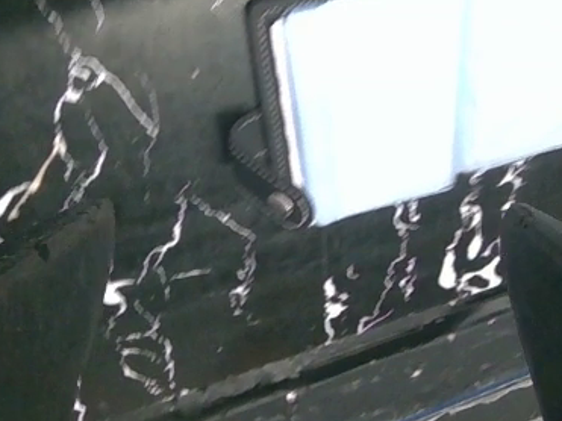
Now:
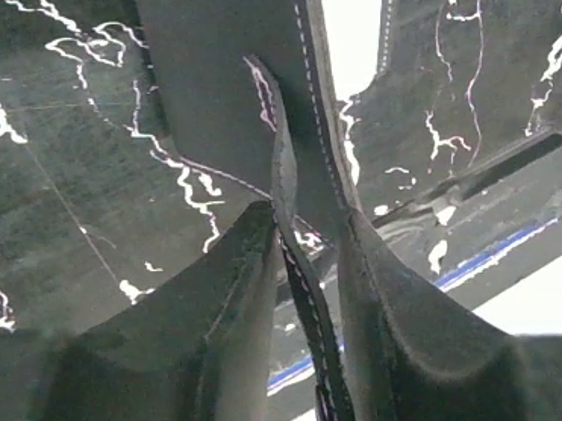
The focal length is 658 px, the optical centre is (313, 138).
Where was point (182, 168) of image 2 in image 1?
hidden
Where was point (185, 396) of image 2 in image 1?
on the gripper
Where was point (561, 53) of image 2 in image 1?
out of view
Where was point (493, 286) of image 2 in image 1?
out of view
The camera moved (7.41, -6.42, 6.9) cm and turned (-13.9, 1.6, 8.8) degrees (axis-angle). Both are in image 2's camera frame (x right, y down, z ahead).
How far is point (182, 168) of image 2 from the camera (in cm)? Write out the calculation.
Same point in image 1: hidden, so can't triangulate
Depth by eye ≈ 22.3 cm
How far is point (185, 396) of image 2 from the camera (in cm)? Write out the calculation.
Same point in image 1: it moves with the camera, so can't triangulate
Depth by eye ≈ 5.9 cm
